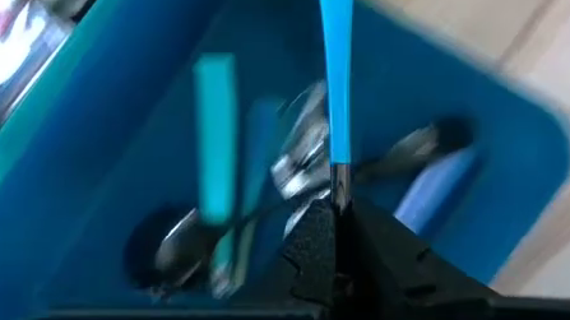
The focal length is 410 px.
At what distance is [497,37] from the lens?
0.210 m

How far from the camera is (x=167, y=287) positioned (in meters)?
0.240

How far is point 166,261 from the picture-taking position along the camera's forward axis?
23.9cm

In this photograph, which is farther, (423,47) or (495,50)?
(495,50)

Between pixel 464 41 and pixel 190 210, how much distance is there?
17.6 centimetres

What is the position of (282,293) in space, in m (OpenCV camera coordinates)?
(0.000, 0.019, 0.061)

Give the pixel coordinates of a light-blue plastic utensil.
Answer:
(337, 37)

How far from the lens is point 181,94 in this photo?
0.789 ft

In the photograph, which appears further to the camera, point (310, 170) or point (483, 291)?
point (310, 170)

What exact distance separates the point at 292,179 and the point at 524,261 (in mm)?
126

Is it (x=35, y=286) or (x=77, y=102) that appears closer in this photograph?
(x=77, y=102)

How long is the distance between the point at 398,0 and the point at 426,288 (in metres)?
0.194

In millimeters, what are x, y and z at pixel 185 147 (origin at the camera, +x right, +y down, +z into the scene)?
(-57, -8, 240)

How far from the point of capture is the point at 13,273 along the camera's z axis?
0.229 metres

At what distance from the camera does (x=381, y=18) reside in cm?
16.6

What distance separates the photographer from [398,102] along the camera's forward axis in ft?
0.709

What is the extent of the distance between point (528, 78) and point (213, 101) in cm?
16.8

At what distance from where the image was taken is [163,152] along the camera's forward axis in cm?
24.2
